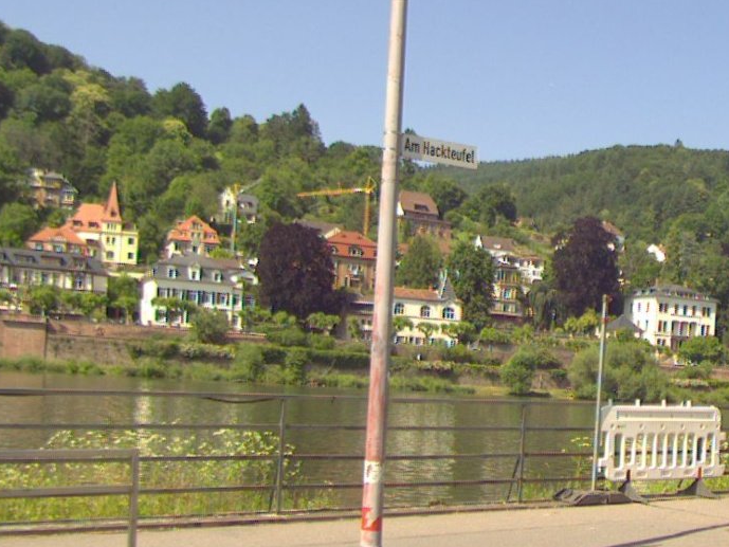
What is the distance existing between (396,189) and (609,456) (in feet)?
17.8

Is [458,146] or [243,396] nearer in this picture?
[458,146]

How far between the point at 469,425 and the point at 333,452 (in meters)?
1.46

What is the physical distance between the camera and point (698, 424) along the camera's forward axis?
12.1 metres

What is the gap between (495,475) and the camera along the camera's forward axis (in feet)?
35.0

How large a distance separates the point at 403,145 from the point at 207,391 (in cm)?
323

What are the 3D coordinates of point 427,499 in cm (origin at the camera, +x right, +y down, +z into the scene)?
(65, 221, 1046)

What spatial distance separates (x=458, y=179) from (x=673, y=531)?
398 centimetres

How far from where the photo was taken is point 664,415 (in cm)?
1177

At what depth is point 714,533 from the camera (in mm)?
8857

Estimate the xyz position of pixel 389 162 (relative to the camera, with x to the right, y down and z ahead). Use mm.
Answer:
(191, -715, 7175)

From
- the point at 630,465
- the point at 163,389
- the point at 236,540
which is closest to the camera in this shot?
the point at 236,540

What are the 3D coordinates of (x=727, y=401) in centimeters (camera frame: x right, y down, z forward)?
(447, 149, 1234)

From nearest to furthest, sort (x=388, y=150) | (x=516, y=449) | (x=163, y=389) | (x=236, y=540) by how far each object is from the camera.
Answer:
(x=388, y=150), (x=236, y=540), (x=163, y=389), (x=516, y=449)

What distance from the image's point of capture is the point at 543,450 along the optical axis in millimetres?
10998

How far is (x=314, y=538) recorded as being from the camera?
8271 millimetres

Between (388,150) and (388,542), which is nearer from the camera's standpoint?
(388,150)

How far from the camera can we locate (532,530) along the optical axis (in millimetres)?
8890

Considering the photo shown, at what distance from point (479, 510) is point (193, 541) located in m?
3.13

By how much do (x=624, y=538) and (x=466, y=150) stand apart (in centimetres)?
363

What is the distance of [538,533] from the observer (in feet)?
28.7

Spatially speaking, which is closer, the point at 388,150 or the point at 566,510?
the point at 388,150

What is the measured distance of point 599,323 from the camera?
37.0 ft
